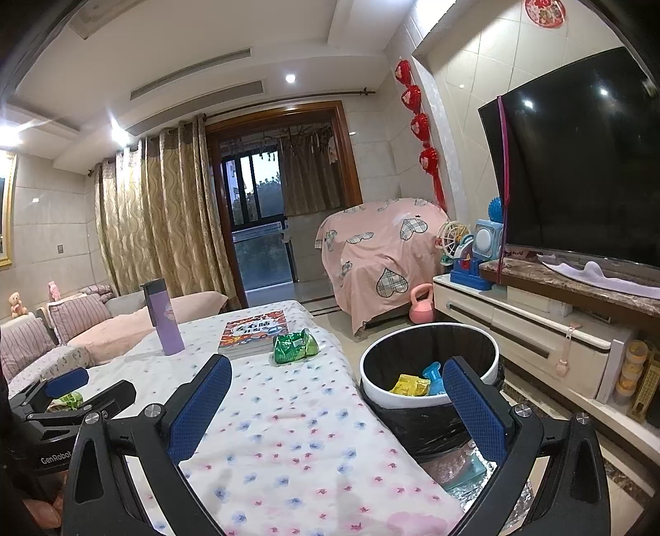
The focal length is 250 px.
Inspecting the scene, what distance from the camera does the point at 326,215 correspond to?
3841mm

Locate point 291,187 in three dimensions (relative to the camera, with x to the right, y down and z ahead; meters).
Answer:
(-0.687, -1.477, 3.696)

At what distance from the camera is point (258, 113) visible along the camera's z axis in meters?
2.186

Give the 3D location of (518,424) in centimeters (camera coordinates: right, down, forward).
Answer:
(5.8, 4.5, 5.5)

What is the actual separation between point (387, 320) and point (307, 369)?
1.432m

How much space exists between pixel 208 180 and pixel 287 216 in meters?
1.712

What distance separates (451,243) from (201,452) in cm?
159.6

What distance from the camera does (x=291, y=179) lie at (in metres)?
3.670

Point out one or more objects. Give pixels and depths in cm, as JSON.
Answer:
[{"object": "bin", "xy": [487, 373], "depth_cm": 24.9}]

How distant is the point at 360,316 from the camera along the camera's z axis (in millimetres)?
1591

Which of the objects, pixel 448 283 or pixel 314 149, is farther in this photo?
pixel 314 149

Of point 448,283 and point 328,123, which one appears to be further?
point 328,123

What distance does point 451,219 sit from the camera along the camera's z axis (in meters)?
1.605

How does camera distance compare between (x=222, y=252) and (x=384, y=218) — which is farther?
(x=222, y=252)

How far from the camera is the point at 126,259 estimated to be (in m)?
2.118

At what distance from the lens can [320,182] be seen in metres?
3.728

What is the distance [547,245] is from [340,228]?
5.407 feet

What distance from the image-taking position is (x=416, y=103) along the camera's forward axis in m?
1.470
